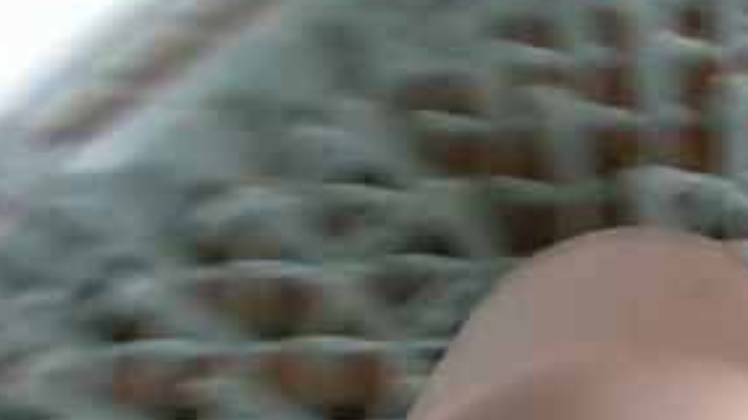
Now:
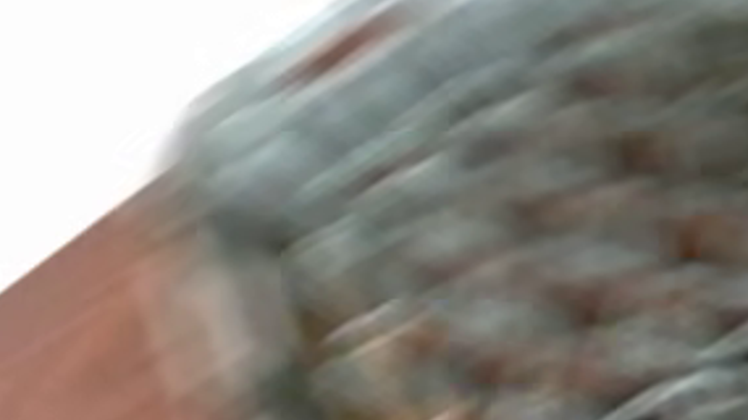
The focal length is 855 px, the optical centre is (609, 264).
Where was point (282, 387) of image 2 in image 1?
out of view
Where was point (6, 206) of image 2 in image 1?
out of view
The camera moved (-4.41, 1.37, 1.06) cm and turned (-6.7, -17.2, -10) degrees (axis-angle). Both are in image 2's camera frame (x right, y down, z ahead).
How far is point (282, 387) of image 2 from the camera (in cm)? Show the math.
In image 1: out of view, so can't triangulate
Depth ≈ 34.6 cm
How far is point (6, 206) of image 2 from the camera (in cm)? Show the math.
In image 1: out of view, so can't triangulate
Depth ≈ 49.7 cm
